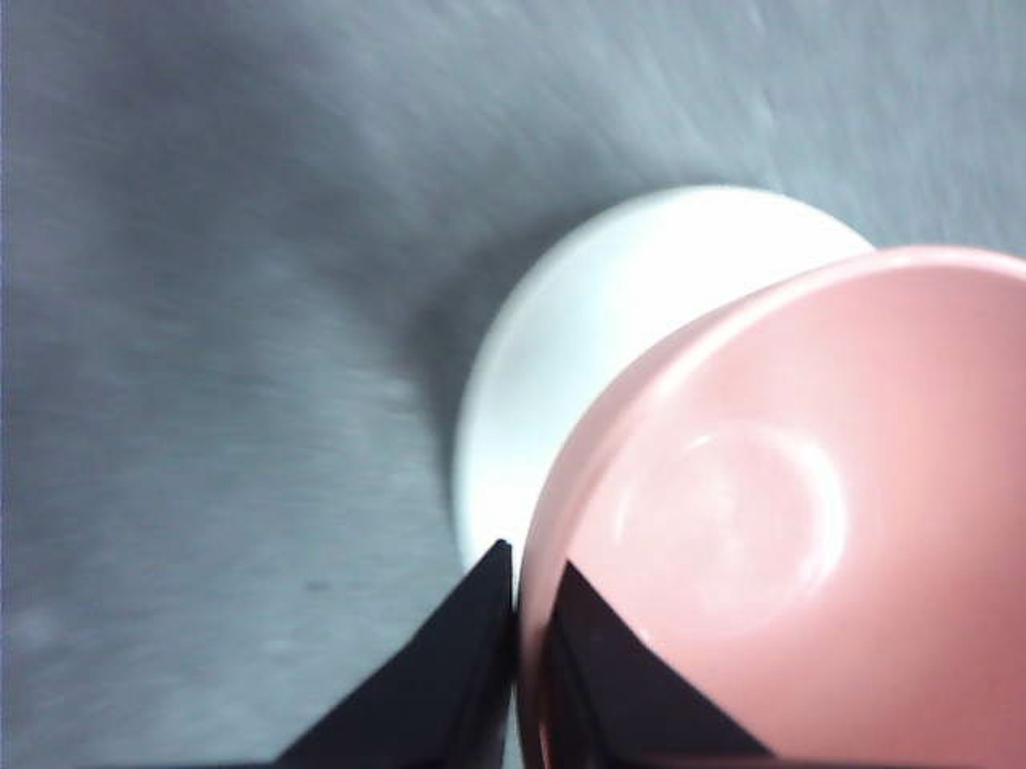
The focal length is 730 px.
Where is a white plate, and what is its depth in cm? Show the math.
Location: (667, 255)
Endpoints: (454, 482), (771, 194)
Size in pixels = √((771 − 454)² + (482 − 194)²) = 428 px
True size ≈ 15.8 cm
Distance = focal length × true size / size in pixels = 730 × 15.8 / 428 = 26.9 cm
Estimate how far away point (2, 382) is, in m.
0.221
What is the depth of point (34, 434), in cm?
22.2
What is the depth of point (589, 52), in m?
0.282
